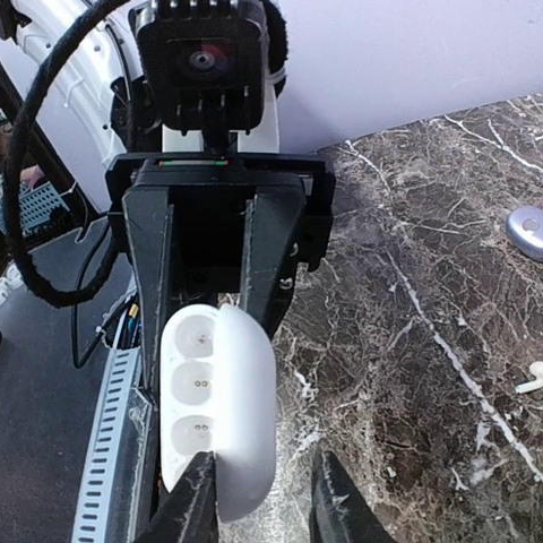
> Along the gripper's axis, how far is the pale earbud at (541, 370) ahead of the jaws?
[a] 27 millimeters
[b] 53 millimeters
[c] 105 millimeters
c
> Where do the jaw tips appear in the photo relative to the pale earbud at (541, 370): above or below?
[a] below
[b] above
a
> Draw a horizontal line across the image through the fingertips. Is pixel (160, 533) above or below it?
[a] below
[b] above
a
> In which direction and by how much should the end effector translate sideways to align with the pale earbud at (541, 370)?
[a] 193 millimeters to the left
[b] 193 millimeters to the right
b
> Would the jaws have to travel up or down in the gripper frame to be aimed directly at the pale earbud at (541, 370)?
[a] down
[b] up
a
